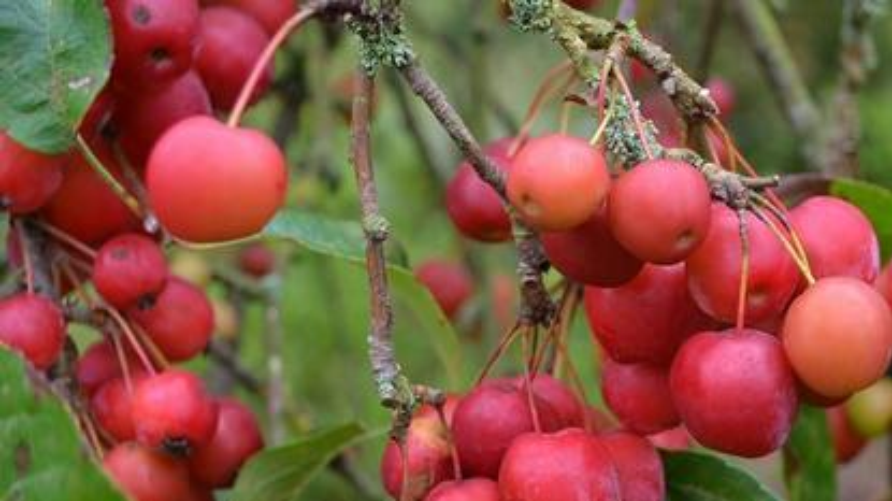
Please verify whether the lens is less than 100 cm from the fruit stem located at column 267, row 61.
yes
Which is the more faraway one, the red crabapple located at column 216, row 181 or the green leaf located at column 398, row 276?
green leaf
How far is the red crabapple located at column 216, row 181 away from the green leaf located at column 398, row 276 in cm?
12.4
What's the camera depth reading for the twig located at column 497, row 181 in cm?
47.1
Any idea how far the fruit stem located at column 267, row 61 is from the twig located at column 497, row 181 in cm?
5.2
